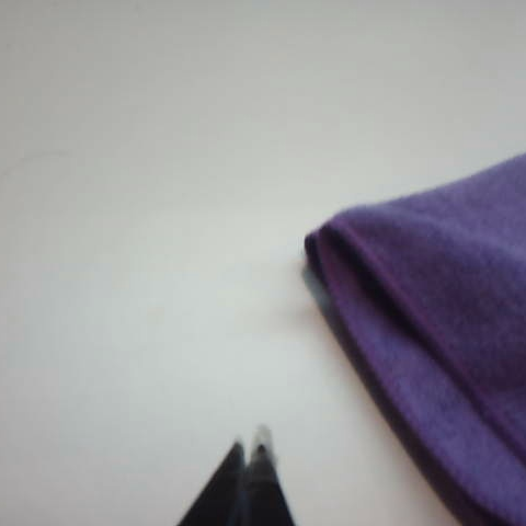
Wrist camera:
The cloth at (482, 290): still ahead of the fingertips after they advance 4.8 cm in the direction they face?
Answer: yes
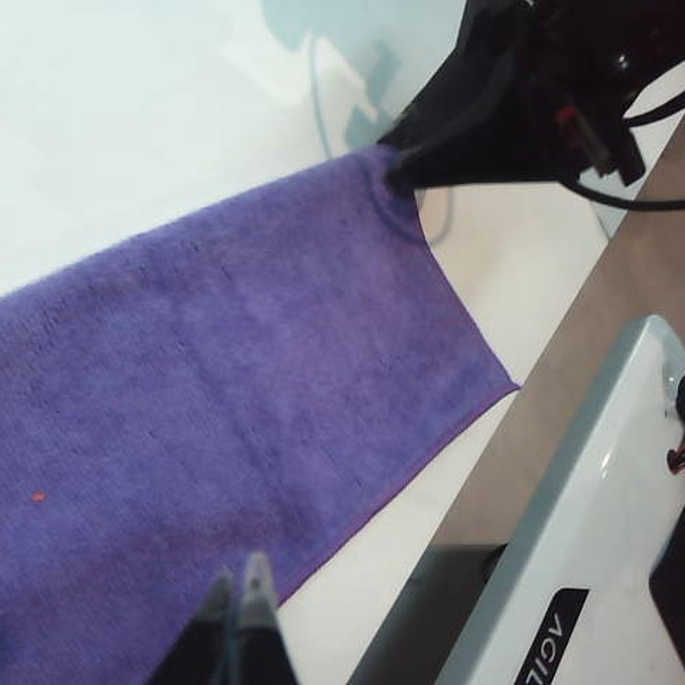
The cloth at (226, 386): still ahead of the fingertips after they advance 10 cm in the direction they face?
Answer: yes
